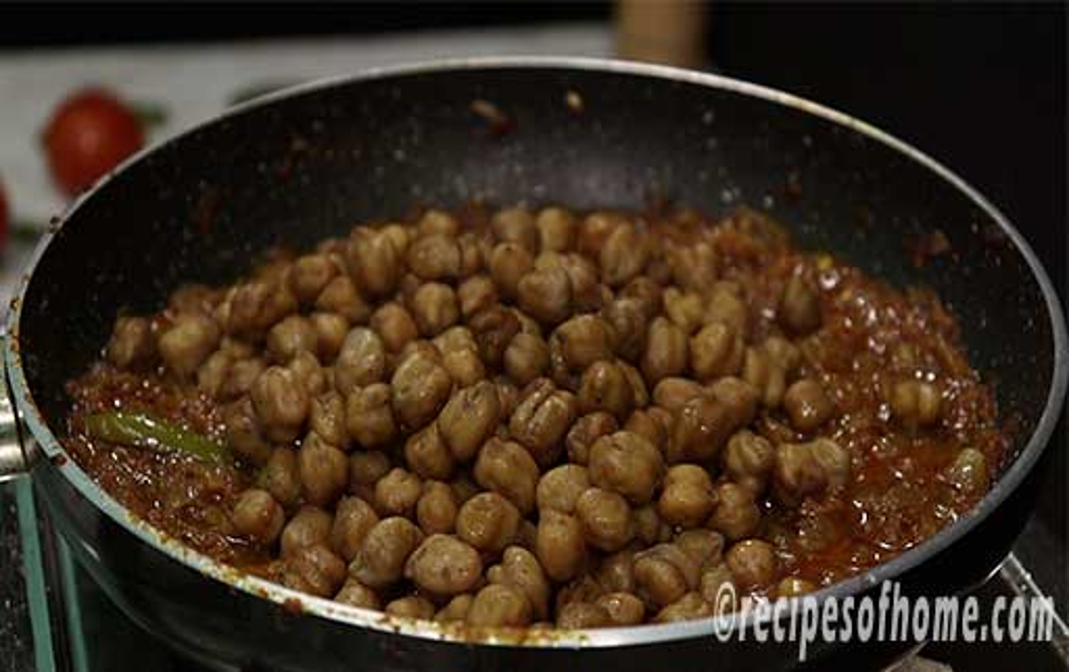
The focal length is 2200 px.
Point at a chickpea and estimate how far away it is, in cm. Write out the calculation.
Position in the image: (543, 420)
Endpoints: (539, 464), (548, 380)
Apparent span = √((548 - 539)² + (464 - 380)²) = 84 px
Physical span ≈ 1.5 cm
Distance from the camera = focal length · physical span / apparent span = 2200 · 1.5 / 84 = 39.3 cm
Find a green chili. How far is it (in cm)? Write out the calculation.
Position in the image: (153, 435)
Endpoints: (86, 420), (228, 451)
Apparent span = √((228 - 86)² + (451 - 420)²) = 145 px
Physical span ≈ 2.6 cm
Distance from the camera = focal length · physical span / apparent span = 2200 · 2.6 / 145 = 39.4 cm
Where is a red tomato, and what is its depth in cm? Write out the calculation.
Position in the image: (90, 138)
Endpoints: (55, 180), (120, 101)
Apparent span = √((120 - 55)² + (180 - 101)²) = 102 px
Physical span ≈ 3.1 cm
Distance from the camera = focal length · physical span / apparent span = 2200 · 3.1 / 102 = 66.9 cm
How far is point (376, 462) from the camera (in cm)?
38.8
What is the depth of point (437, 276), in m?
0.423
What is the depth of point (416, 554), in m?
0.363
